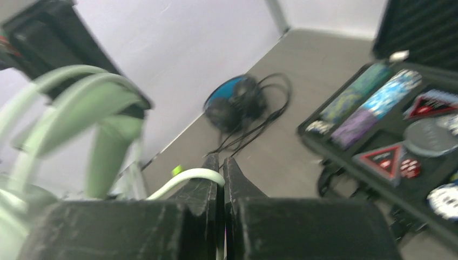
**Question:** How wide should I open the fingers to get around the ear cushion located at x=223, y=115?
**Answer:** Approx. 3.9 in.

**Question:** Figure out whether the ear cushion located at x=223, y=115 or the case located at x=418, y=27 is nearer the camera.
**Answer:** The case.

